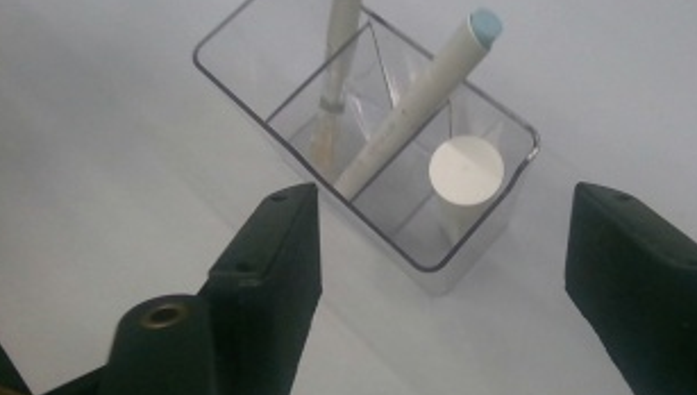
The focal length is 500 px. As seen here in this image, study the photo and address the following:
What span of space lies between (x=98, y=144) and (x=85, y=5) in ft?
0.37

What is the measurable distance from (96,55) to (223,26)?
7.36 inches

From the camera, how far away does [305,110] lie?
20.6 cm

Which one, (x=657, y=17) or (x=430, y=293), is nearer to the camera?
(x=430, y=293)

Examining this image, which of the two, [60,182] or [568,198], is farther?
[60,182]

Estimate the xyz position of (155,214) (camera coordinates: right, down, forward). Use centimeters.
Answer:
(-11.1, 1.0, 29.8)

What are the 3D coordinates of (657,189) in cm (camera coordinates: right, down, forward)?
(16.3, -0.4, 24.6)

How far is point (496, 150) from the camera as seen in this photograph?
0.18 metres

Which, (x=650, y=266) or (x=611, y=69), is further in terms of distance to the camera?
(x=611, y=69)

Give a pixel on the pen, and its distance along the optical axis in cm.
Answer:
(339,19), 19.0 cm

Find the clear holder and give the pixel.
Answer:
(253, 12)

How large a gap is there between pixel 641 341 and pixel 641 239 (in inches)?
0.63

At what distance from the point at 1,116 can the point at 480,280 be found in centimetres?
32.3

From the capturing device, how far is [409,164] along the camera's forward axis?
277 mm

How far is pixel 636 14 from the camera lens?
278mm

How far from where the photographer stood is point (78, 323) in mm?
287

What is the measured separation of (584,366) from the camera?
229mm

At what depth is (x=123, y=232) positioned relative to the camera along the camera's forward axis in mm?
299

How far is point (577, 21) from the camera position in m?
0.28
